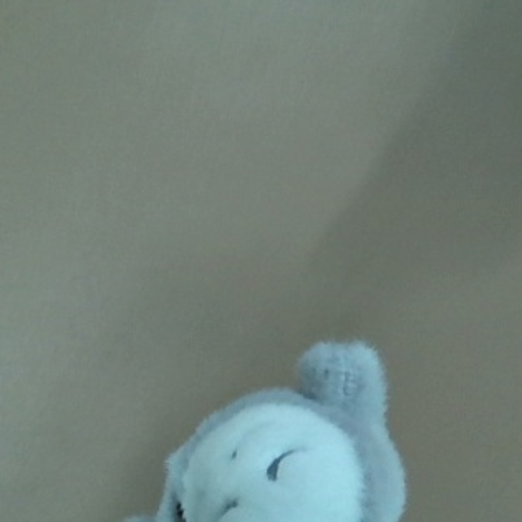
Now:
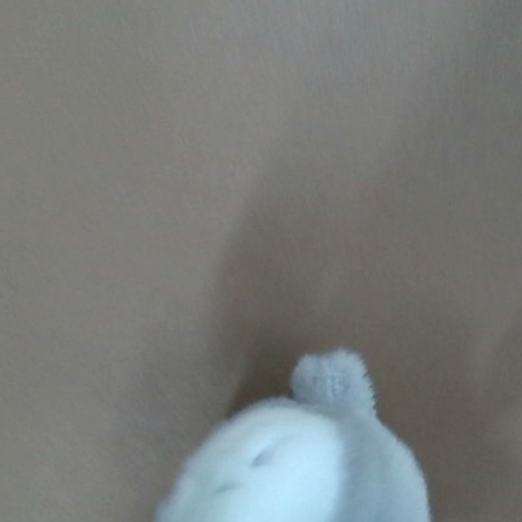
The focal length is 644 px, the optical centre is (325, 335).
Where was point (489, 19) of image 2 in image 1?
[309, 269]
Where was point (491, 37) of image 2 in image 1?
[309, 279]
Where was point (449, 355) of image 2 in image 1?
hidden
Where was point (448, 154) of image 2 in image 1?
[277, 337]
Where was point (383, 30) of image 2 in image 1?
[247, 266]
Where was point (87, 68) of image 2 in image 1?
[65, 258]
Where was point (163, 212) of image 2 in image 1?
[102, 345]
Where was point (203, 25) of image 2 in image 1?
[141, 246]
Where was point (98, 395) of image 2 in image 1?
[47, 443]
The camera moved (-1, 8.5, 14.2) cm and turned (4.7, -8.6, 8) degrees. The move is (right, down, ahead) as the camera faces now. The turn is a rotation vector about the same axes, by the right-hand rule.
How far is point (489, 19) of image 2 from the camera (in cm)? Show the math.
Same point in image 1: (309, 269)
Lens distortion: small
With the camera's turn undone = (309, 269) rotated by (-4.7, 8.6, -8) degrees = (400, 318)
Parallax in y = 318 - 19 = 299 px
Pixels from centre = 318 - 335 = -17 px
Depth = (focal length · move down - pixels from centre · move ahead) / parallax = (644 · 8.5 - (-17) · 14.2) / 299 = (5474 - (-241.4)) / 299 = 5715.4 / 299 = 19.1 cm
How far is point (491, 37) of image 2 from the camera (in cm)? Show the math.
Same point in image 1: (309, 279)
Lens distortion: small
With the camera's turn undone = (309, 279) rotated by (-4.7, 8.6, -8) degrees = (402, 328)
Parallax in y = 328 - 37 = 291 px
Pixels from centre = 328 - 335 = -7 px
Depth = (focal length · move down - pixels from centre · move ahead) / parallax = (644 · 8.5 - (-7) · 14.2) / 291 = (5474 - (-99.4)) / 291 = 5573.4 / 291 = 19.2 cm
